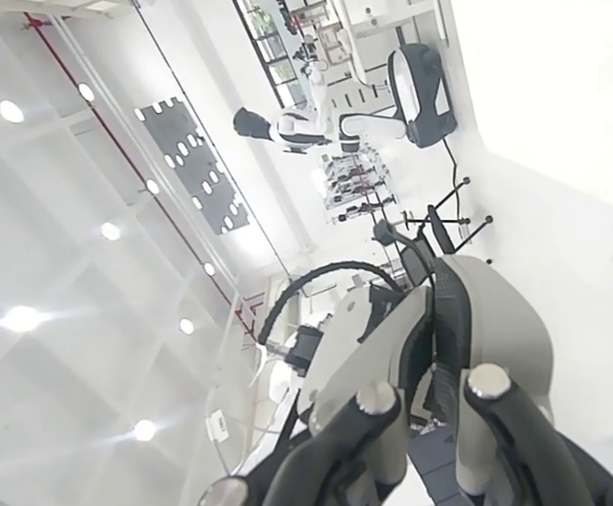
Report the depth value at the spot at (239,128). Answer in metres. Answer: 3.202
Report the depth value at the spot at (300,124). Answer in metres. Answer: 2.979
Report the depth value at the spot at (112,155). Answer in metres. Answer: 7.394
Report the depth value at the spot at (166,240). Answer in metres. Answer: 7.483
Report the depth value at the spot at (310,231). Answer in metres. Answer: 7.312
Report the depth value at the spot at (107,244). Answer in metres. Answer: 6.405
